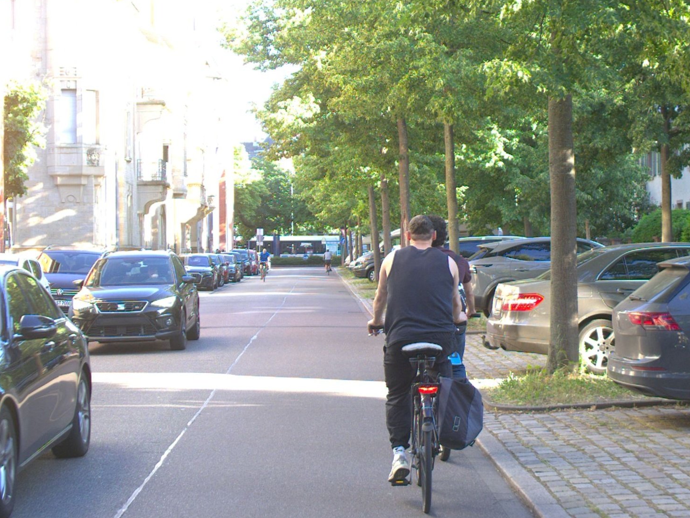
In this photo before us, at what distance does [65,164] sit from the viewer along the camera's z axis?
193ft

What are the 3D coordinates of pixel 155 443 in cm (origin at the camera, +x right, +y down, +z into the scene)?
(-151, 146, 1285)

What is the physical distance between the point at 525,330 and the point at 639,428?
16.1 feet

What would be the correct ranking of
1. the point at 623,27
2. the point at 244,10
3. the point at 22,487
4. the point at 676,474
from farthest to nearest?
1. the point at 244,10
2. the point at 623,27
3. the point at 676,474
4. the point at 22,487

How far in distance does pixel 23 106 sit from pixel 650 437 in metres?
38.0

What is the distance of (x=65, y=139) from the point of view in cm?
5881

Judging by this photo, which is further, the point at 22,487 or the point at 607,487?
the point at 607,487

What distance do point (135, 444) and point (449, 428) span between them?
4.43 meters

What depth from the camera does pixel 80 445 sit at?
470 inches

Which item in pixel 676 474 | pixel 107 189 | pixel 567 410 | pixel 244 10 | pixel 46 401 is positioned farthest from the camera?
pixel 107 189

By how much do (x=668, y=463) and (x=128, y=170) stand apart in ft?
180

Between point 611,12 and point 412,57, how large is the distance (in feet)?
39.5

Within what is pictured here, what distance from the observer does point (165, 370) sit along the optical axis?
20619mm

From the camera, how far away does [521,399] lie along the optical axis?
15.3 m

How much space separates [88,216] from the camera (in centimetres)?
5901

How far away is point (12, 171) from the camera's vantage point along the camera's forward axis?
41578mm

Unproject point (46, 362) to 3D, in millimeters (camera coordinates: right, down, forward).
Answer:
(-1868, 639, 10085)

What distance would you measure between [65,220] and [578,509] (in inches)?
2008

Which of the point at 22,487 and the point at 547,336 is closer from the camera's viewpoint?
the point at 22,487

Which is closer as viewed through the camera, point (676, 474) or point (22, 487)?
point (22, 487)

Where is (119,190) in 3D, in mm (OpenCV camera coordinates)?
(-8666, -2590, 61743)

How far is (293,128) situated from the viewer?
39336mm

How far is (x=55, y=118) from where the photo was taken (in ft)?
193
